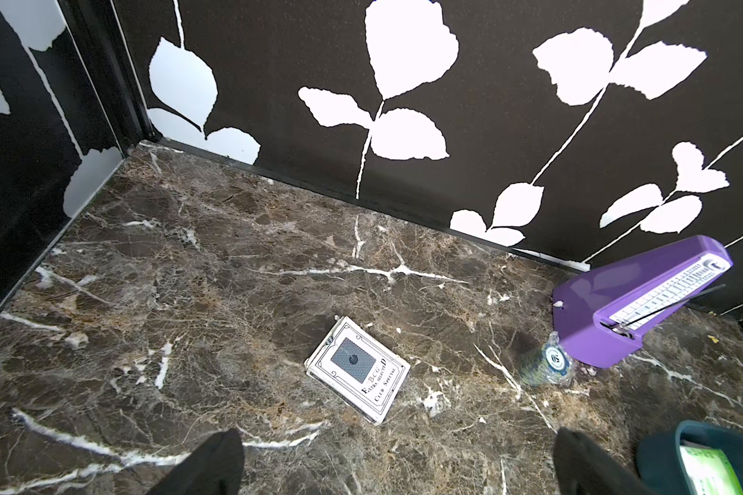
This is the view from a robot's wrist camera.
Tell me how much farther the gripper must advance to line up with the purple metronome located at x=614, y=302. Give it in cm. ~27.7cm
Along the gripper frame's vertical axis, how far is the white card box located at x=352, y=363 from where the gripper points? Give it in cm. down: 13.9cm
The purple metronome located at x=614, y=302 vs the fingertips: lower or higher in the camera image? higher
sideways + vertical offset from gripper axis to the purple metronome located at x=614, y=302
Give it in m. right: 0.270m, then down: 0.128m
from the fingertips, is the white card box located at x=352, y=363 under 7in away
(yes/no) no
